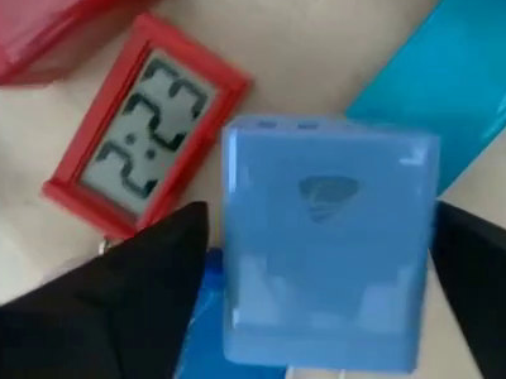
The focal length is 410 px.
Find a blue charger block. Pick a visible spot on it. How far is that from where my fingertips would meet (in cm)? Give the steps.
Where the fingertips would meet: pixel (324, 218), depth ≈ 10.9 cm
Blue charger block: pixel (327, 239), depth ≈ 8.7 cm
Forward = object depth - fingertip depth = 8.7 - 10.9 = -2.2 cm
Right of the fingertips ≈ -0.2 cm
Down from the fingertips ≈ 0.1 cm
Distance = sqrt(forward^2 + right^2 + down^2) = sqrt((-2.2)^2 + (-0.2)^2 + 0.1^2) = 2.2 cm
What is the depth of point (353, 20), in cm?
12.0
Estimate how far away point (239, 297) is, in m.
0.090
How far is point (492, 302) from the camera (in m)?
0.079
